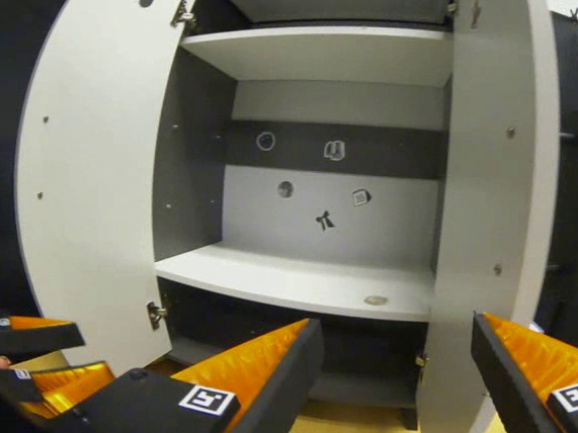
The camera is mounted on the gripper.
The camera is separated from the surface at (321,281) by 56 cm.
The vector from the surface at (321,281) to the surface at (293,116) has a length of 41 cm.
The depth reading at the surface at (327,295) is 49 cm.
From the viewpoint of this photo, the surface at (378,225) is 67 cm away.
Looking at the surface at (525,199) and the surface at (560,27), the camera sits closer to the surface at (525,199).
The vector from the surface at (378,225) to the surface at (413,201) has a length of 9 cm.
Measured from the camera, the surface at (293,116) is 70 cm away.
